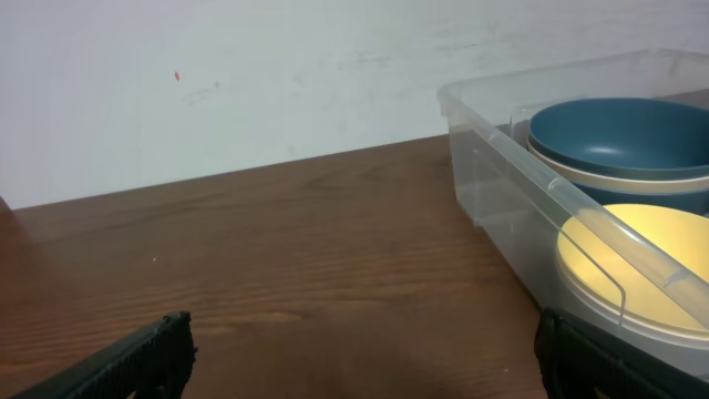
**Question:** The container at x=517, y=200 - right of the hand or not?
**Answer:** yes

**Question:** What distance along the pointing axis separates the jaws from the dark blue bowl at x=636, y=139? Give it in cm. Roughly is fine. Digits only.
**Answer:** 31

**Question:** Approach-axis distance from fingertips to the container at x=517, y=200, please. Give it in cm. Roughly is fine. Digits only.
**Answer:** 17

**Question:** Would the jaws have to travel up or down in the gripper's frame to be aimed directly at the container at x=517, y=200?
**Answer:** down

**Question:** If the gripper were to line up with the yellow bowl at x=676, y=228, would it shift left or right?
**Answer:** right

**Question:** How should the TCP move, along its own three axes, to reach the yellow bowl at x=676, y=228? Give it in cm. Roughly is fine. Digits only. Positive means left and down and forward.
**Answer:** -23, 6, 15

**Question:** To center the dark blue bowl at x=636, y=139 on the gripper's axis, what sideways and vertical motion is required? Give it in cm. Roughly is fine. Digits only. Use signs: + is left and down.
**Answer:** -30, 4

